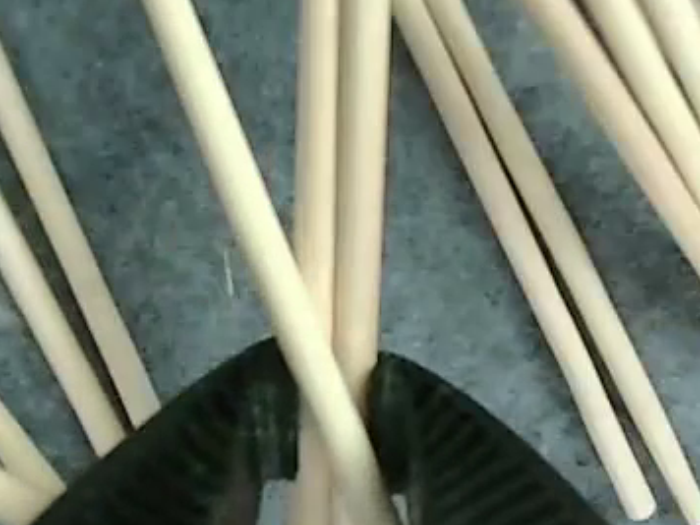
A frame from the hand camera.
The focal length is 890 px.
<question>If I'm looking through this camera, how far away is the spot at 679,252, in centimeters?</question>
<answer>The spot at 679,252 sits 17.1 centimeters from the camera.</answer>
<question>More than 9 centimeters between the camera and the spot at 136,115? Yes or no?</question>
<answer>Yes</answer>
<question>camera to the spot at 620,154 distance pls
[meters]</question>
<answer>The z-distance from the camera to the spot at 620,154 is 0.168 meters.</answer>
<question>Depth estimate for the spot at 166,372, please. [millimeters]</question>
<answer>Measured from the camera, the spot at 166,372 is 171 millimeters away.</answer>
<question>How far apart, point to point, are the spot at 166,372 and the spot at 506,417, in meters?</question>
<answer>The vector from the spot at 166,372 to the spot at 506,417 has a length of 0.066 meters.</answer>
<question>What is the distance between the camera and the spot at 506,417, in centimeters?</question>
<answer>The depth of the spot at 506,417 is 17.6 centimeters.</answer>
